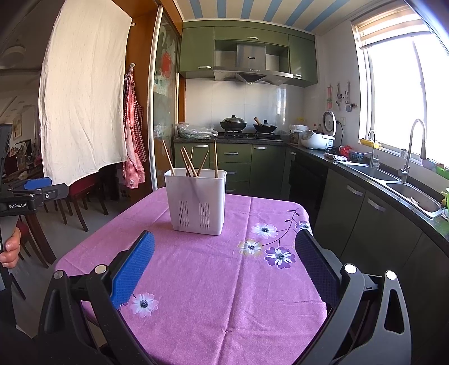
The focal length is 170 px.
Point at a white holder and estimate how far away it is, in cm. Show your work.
Location: (196, 203)
Opposite edges: (168, 199), (224, 203)
Apparent size = √((224 - 168)² + (203 - 199)²) = 56 px
Real size ≈ 13.8 cm
Distance from the camera = focal length × real size / apparent size = 170 × 13.8 / 56 = 41.9 cm
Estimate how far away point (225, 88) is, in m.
2.11
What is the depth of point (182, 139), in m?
1.88
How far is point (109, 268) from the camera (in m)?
0.07
